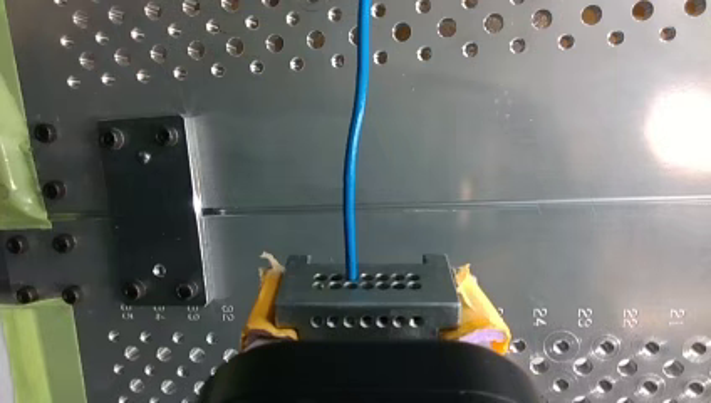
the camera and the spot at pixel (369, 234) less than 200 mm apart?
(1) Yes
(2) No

2

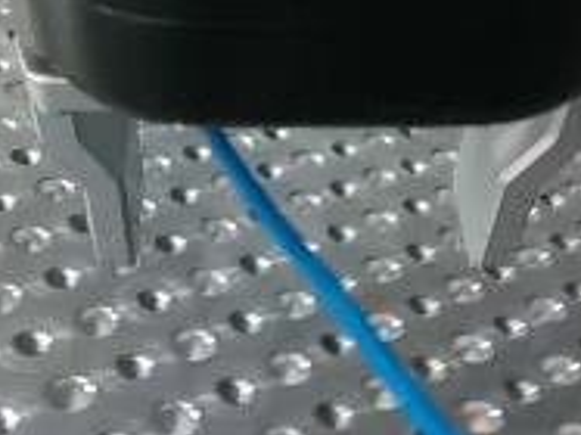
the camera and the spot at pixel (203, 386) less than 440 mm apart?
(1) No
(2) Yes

2

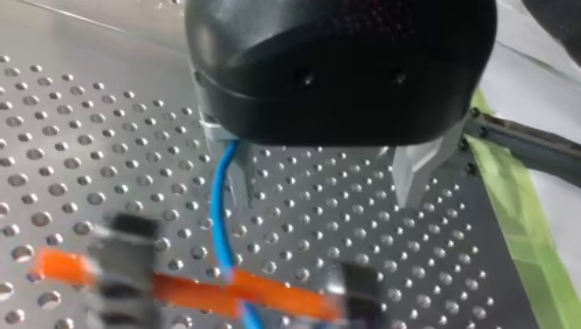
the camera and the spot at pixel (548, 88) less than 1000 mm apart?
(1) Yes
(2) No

1

